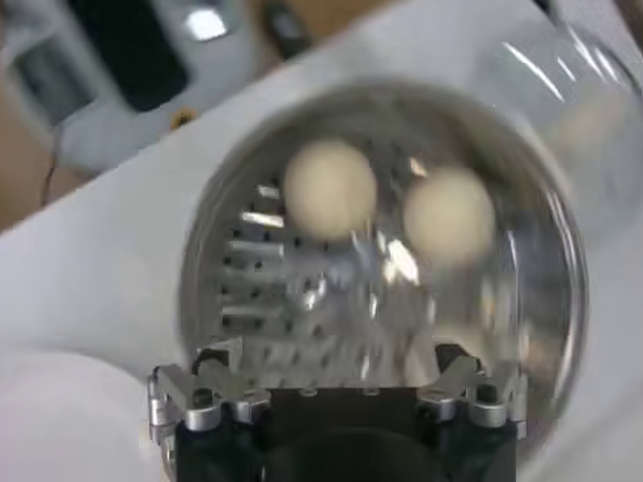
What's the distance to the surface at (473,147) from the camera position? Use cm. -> 34.8 centimeters
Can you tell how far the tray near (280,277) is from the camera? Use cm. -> 34.9 centimeters
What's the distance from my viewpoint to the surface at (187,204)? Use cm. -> 47.9 centimeters
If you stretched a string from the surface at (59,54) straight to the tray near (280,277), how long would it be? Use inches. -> 35.7 inches
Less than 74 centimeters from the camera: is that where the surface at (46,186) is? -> no
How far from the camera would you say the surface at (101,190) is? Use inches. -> 18.2 inches
